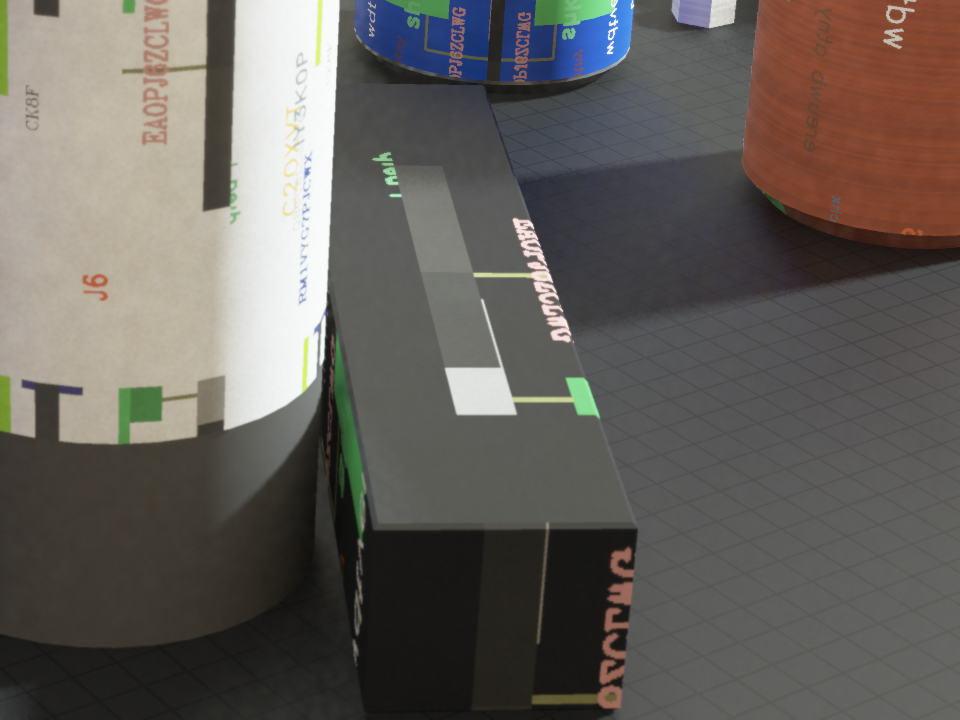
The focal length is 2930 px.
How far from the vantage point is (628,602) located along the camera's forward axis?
0.491m

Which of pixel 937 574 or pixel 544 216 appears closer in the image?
pixel 937 574

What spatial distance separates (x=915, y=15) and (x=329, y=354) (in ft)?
0.578

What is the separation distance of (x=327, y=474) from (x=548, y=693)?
0.085 metres

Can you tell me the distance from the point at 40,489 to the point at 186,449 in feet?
0.084

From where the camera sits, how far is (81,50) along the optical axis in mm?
460

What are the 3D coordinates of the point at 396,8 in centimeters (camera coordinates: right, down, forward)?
(-2.2, -9.1, 75.8)

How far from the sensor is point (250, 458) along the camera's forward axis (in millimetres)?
504

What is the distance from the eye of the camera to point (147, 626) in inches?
19.99

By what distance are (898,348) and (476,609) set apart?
0.181m

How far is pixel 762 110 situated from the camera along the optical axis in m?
0.692

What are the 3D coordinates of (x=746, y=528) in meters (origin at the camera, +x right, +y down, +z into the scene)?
(0.051, 0.032, 0.561)

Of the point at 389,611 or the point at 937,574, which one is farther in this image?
the point at 937,574

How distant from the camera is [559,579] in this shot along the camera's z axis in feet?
1.597

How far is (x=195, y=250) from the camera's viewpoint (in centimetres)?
47.9

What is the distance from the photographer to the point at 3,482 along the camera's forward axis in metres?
0.496

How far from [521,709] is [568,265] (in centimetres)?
18.7

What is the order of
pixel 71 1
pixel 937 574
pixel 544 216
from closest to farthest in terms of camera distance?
pixel 71 1 < pixel 937 574 < pixel 544 216

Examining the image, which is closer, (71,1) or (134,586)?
(71,1)

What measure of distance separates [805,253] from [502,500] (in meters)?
0.211

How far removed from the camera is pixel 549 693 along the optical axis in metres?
0.497

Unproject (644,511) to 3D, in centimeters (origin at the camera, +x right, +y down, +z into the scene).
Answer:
(3.2, 2.9, 56.4)

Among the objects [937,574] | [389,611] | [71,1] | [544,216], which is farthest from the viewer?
[544,216]
